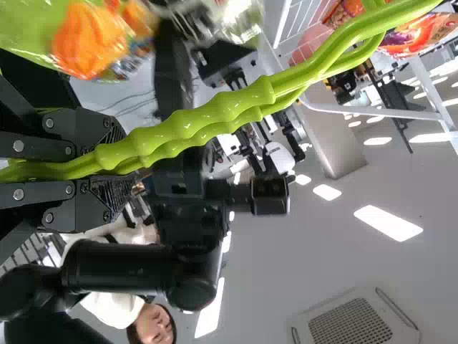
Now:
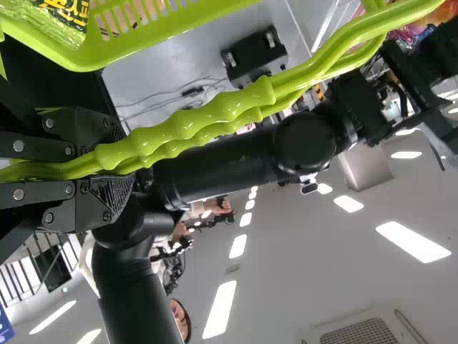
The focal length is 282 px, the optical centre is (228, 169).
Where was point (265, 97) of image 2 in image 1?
moved
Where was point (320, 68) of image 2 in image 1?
moved
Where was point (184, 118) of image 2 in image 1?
moved
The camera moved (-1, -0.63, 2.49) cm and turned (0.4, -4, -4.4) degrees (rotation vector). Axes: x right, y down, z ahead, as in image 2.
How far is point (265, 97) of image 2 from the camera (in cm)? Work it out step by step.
Same point in image 1: it moved, so can't triangulate
Estimated depth ≈ 14.5 cm
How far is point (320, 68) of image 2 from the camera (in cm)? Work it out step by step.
Same point in image 1: it moved, so can't triangulate
Estimated depth ≈ 14.9 cm
